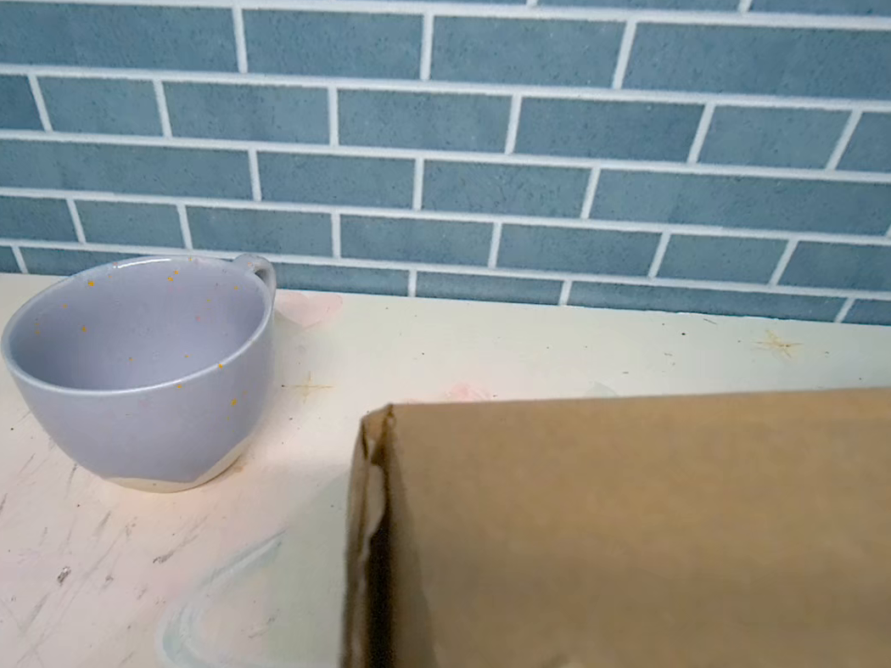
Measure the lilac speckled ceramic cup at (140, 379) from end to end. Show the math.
Actual span: about 12.4 cm
Endpoints: (137, 259), (143, 488)
Span in pixels = sqrt((143 - 137)^2 + (488 - 259)^2) = 229 px
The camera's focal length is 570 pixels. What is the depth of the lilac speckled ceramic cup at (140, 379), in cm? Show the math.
Distance from the camera = focal length * actual span / span in pixels = 570 * 12.4 / 229 = 30.9 cm
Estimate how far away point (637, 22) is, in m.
0.355
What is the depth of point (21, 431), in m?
0.313
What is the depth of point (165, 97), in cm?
41.0
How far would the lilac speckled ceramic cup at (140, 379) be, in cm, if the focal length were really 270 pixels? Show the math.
Distance from the camera = focal length * actual span / span in pixels = 270 * 12.4 / 229 = 14.6 cm
